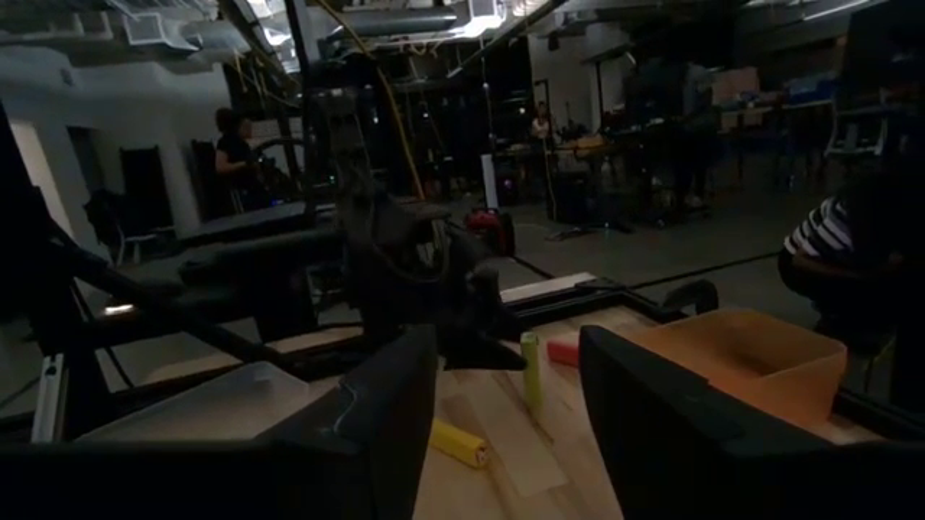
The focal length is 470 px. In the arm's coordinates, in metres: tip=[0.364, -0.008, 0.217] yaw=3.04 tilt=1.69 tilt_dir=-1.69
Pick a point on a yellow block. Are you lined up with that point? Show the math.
Yellow block: at (454, 441)
Where the gripper would land if lowered straight down: below the picture
Error right in the picture: about -0.054 m
Error up in the picture: about 0.272 m
Picture right, in the arm's axes = (cos(yaw), sin(yaw)) = (cos(3.04), sin(3.04)) = (-0.995, 0.101)
Picture up, in the arm's axes = (-sin(yaw), cos(yaw)) = (-0.101, -0.995)
Move = error right * picture right + error up * picture up = -0.054 * (-0.995, 0.101) + 0.272 * (-0.101, -0.995) = (0.026, -0.276) m
New position = tip + move = (0.364, -0.008) + (0.026, -0.276) = (0.390, -0.284) m
Distance to move = sqrt(0.026^2 + (-0.276)^2) = 0.277 m
Lined up (within 0.02 m)? 0.277 >= 0.02, so no
